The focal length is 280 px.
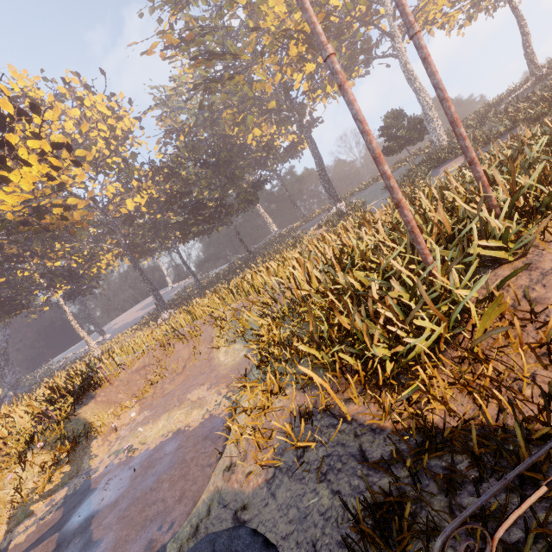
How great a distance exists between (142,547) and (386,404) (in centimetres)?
455

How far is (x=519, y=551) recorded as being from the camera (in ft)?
5.76

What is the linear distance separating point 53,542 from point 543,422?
8.91 metres

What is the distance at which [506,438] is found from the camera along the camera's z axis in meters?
2.50

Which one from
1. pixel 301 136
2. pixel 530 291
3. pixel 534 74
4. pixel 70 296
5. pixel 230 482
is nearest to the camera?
pixel 530 291

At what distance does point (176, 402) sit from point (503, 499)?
9059 mm

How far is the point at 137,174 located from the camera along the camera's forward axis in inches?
1462

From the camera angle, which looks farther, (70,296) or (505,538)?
(70,296)

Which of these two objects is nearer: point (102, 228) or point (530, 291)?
point (530, 291)

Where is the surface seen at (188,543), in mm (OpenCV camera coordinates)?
(-1282, 3923, 4043)

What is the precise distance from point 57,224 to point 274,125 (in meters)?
34.6

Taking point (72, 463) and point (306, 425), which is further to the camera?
point (72, 463)

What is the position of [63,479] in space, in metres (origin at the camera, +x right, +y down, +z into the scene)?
(-6.44, 6.18, 8.36)

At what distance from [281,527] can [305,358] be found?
2.44m

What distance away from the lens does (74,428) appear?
389 inches

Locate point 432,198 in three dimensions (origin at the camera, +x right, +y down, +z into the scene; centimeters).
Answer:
(389, -192, 685)

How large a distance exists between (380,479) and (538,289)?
3.24 metres

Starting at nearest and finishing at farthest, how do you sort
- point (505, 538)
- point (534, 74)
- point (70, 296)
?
point (505, 538), point (534, 74), point (70, 296)

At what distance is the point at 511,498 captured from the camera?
2.09 m

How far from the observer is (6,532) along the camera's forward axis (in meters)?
7.22

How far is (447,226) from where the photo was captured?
17.2 feet

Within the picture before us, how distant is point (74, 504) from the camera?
6.84 metres

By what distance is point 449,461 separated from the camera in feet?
8.74
